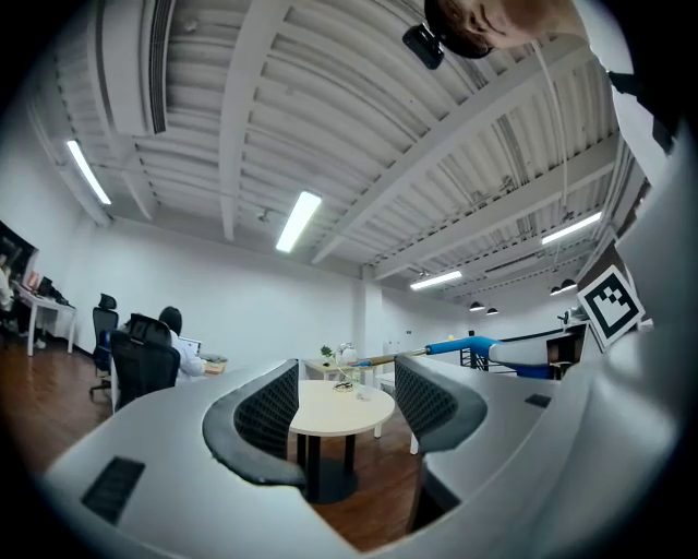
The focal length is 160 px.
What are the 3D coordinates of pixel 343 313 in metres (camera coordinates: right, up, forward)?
(-0.099, -0.845, 3.753)

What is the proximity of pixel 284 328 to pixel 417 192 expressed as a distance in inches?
125.74

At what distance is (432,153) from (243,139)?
1.904 metres

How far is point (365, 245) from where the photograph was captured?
11.050 ft

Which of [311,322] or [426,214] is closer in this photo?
[426,214]

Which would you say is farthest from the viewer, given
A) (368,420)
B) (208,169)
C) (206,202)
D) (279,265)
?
(279,265)

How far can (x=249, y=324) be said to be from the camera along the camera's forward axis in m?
2.628

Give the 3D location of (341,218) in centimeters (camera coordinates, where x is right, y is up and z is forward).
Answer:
(-8.6, 93.8, 254.0)

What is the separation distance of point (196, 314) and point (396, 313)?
471.1 centimetres

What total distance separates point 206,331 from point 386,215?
3.566 metres

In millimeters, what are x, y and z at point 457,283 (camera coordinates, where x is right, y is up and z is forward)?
(4105, -216, 5458)

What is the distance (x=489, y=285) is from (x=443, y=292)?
6.128 ft

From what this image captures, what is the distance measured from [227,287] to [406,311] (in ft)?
15.473

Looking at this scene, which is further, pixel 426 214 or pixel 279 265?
pixel 279 265

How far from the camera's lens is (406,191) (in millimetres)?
2029

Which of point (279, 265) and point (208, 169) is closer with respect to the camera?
point (208, 169)

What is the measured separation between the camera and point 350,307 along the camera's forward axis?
3910 millimetres

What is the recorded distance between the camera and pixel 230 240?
2.671m

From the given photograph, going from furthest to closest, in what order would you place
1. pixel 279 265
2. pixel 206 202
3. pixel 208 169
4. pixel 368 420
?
pixel 279 265
pixel 206 202
pixel 208 169
pixel 368 420

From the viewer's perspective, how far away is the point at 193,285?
2.222 metres

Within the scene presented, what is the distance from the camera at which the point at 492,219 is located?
194.5 cm

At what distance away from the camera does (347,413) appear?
0.826m

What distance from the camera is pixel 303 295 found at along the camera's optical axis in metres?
3.341
